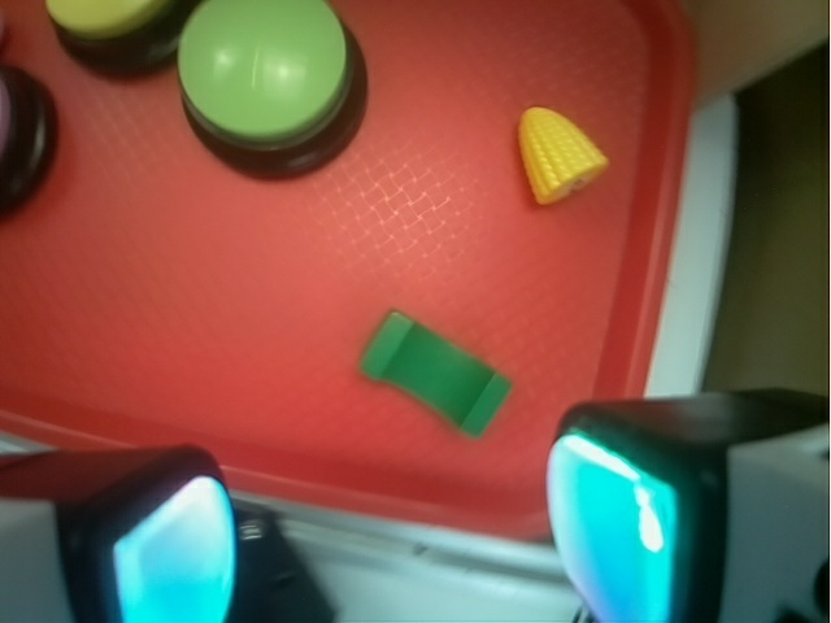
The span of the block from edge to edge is 3.0 cm.
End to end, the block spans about 6.4 cm.
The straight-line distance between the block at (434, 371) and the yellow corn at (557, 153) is 11.1 cm.
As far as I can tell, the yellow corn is 18.5 cm from the camera.
